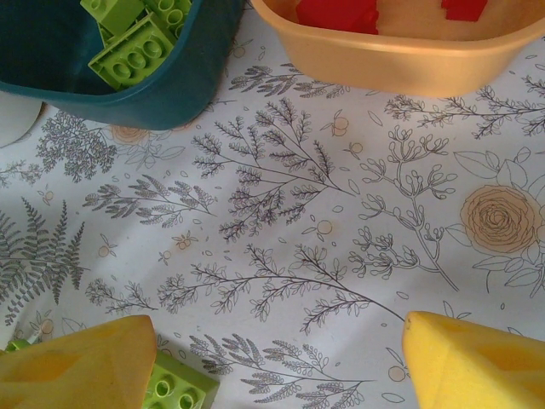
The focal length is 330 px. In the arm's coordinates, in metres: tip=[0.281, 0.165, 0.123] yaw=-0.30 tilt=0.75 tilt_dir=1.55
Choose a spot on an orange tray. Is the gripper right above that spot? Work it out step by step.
Orange tray: pixel (424, 54)
Where the gripper would land: (324, 313)
Gap right in the image ≈ 0.061 m
Gap up in the image ≈ 0.114 m
Image right, in the arm's axes = (cos(yaw), sin(yaw)) = (cos(-0.30), sin(-0.30)) = (0.955, -0.296)
Image up, in the arm's axes = (-sin(yaw), cos(yaw)) = (0.296, 0.955)
Move = gap right × image right + gap up × image up = 0.061 × (0.955, -0.296) + 0.114 × (0.296, 0.955) = (0.092, 0.091) m
New position = tip + move = (0.281, 0.165) + (0.092, 0.091) = (0.373, 0.256) m
Distance to move = √(0.092² + 0.091²) = 0.129 m
Lined up (within 0.02 m)? 0.129 ≥ 0.02, so no
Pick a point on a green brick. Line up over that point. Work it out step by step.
Green brick: pixel (116, 16)
Where the gripper would land: (324, 313)
Gap right in the image ≈ -0.131 m
Gap up in the image ≈ 0.206 m
Image right, in the arm's axes = (cos(yaw), sin(yaw)) = (cos(-0.30), sin(-0.30)) = (0.955, -0.296)
Image up, in the arm's axes = (-sin(yaw), cos(yaw)) = (0.296, 0.955)
Move = gap right × image right + gap up × image up = -0.131 × (0.955, -0.296) + 0.206 × (0.296, 0.955) = (-0.064, 0.236) m
New position = tip + move = (0.281, 0.165) + (-0.064, 0.236) = (0.217, 0.401) m
Distance to move = √((-0.064)² + 0.236²) = 0.245 m
Lined up already (within 0.02 m)? 0.245 ≥ 0.02, so no
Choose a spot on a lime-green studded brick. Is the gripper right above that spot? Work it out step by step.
Lime-green studded brick: pixel (137, 53)
Where the gripper would land: (324, 313)
Gap right in the image ≈ -0.110 m
Gap up in the image ≈ 0.170 m
Image right, in the arm's axes = (cos(yaw), sin(yaw)) = (cos(-0.30), sin(-0.30)) = (0.955, -0.296)
Image up, in the arm's axes = (-sin(yaw), cos(yaw)) = (0.296, 0.955)
Move = gap right × image right + gap up × image up = -0.110 × (0.955, -0.296) + 0.170 × (0.296, 0.955) = (-0.055, 0.195) m
New position = tip + move = (0.281, 0.165) + (-0.055, 0.195) = (0.226, 0.360) m
Distance to move = √((-0.055)² + 0.195²) = 0.203 m
Lined up (within 0.02 m)? 0.203 ≥ 0.02, so no
